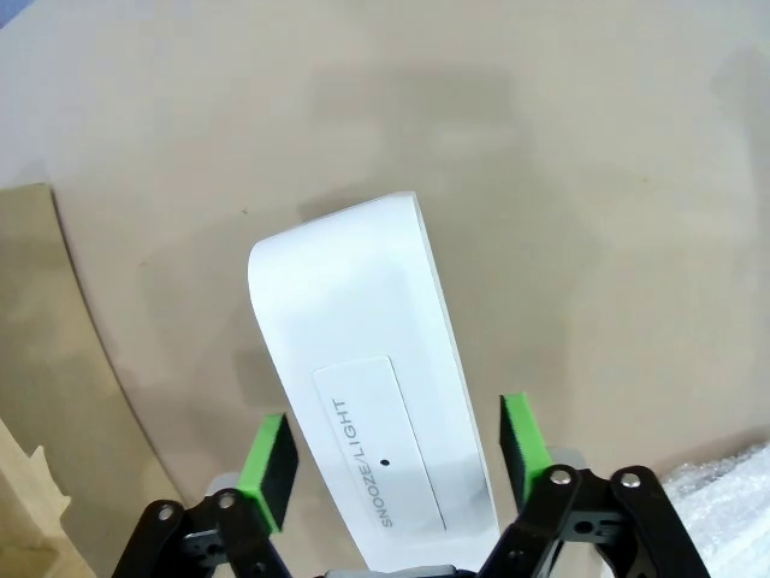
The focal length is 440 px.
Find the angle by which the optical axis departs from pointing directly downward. roughly 15°
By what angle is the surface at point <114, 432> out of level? roughly 87°
